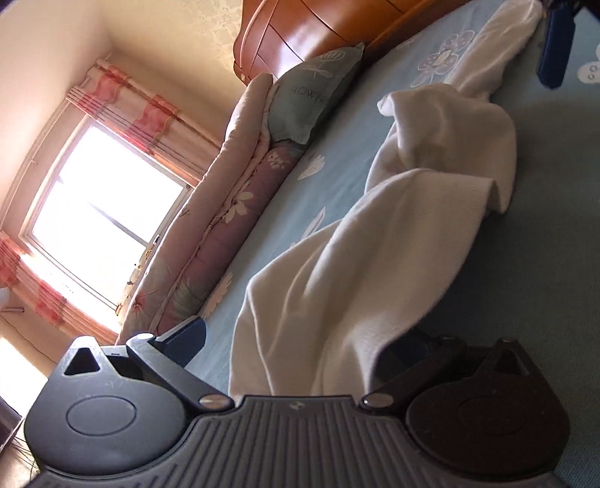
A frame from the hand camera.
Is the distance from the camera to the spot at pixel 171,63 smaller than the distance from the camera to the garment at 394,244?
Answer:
No.
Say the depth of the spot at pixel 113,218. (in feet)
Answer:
7.2
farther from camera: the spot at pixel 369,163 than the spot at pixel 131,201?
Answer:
No.
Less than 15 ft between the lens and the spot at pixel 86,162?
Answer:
Yes.
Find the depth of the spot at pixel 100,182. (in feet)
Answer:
6.9
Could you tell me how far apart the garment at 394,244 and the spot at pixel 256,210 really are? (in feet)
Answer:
2.4
